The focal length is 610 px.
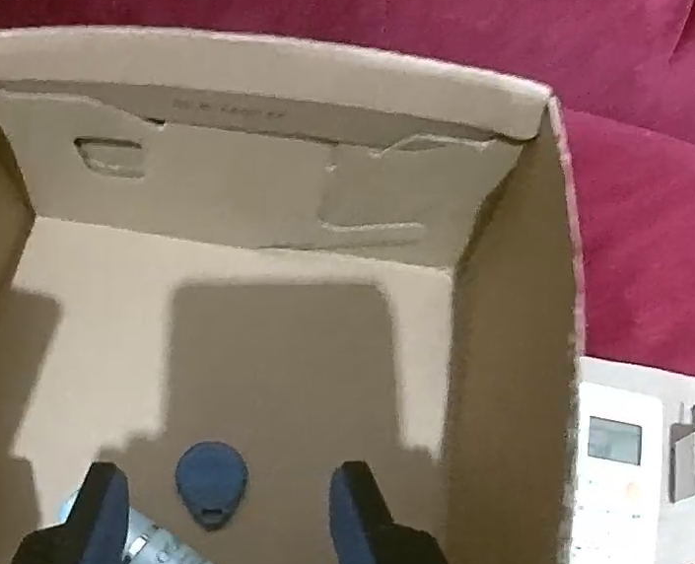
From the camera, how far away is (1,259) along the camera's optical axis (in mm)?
241

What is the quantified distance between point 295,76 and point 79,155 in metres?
0.105

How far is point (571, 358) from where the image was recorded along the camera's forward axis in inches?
5.54

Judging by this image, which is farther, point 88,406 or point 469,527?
point 88,406

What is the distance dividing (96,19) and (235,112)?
0.772 ft

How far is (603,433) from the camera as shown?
23.7 centimetres

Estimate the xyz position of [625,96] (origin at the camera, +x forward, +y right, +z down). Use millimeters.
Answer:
(356, 186, -121)

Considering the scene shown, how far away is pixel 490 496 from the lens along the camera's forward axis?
183 mm

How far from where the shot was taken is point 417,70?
0.181m

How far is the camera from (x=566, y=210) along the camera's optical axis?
6.25 inches

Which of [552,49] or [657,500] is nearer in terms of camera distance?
[657,500]

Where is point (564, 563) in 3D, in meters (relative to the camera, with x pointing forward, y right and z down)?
(0.117, 0.050, 0.059)

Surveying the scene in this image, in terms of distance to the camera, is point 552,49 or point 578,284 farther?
point 552,49

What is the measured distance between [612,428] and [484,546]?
0.097 metres

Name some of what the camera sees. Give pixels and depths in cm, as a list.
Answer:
- white remote (617,476): 22.6 cm
- blue key fob (212,485): 21.7 cm
- open cardboard box (243,72): 18.7 cm

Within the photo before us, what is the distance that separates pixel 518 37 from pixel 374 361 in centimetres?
22.1

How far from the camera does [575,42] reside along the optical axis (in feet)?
1.100

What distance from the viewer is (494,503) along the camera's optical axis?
0.178 metres
